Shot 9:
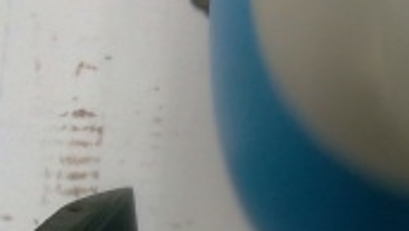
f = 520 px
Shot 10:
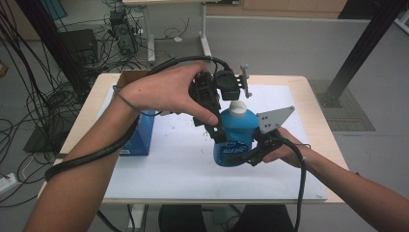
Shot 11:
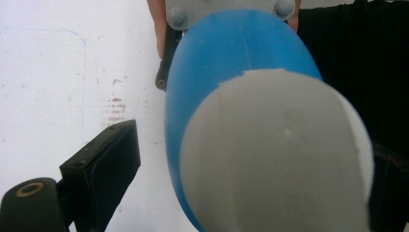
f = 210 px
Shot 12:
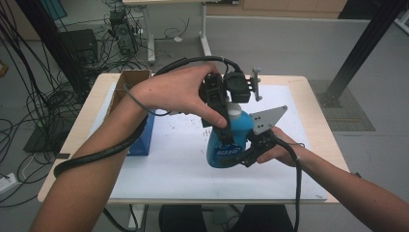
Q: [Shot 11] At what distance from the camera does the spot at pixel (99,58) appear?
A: approximately 14.8 inches
